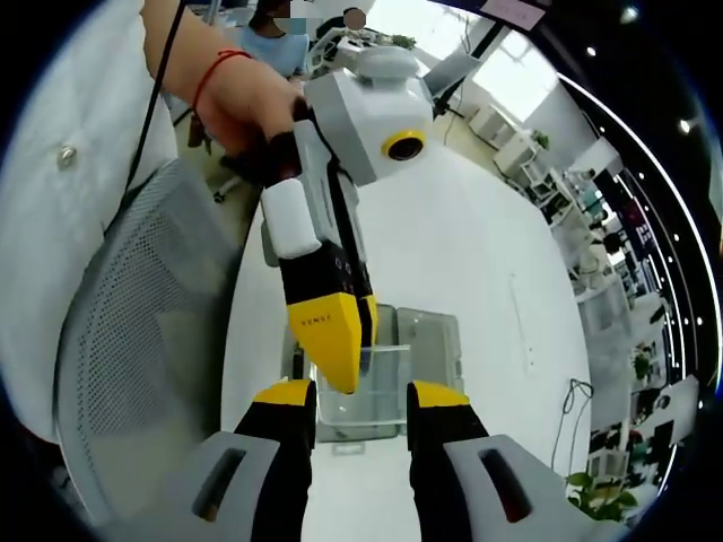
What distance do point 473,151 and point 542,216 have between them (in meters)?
2.76

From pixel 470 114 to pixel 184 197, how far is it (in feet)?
17.86

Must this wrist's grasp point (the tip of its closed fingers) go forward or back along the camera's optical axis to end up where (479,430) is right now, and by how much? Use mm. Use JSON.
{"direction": "back", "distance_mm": 64}

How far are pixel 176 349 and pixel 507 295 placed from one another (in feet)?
2.02

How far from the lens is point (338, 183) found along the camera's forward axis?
144 mm

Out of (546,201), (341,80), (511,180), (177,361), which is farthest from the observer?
(511,180)

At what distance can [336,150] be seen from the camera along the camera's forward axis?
0.12 metres

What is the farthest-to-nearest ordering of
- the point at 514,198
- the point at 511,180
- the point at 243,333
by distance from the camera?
the point at 511,180, the point at 514,198, the point at 243,333

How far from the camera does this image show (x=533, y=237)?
736 millimetres

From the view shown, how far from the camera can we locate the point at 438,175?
59.3 centimetres

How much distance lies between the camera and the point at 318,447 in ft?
0.73

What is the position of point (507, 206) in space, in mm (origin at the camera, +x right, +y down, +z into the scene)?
(534, -259, 735)

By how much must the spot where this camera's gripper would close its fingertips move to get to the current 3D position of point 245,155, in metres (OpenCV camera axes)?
(-0.082, -0.143, 0.007)

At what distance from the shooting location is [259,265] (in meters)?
0.29

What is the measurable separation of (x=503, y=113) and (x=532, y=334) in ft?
17.17

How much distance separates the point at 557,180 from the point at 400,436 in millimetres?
3812

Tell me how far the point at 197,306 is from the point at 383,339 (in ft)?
0.76

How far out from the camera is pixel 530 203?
0.92m

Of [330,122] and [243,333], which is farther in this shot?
[243,333]

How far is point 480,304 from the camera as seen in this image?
43.1 centimetres

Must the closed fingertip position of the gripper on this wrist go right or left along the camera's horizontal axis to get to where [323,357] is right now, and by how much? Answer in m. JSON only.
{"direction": "left", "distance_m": 0.022}

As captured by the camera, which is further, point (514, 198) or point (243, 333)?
point (514, 198)

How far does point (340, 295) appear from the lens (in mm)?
104

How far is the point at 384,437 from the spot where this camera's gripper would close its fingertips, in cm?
14.8

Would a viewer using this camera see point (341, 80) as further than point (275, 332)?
No

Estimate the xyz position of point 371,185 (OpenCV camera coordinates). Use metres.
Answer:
(0.017, -0.181, 0.452)

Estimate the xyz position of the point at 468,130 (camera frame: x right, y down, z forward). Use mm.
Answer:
(2036, -2812, 3646)
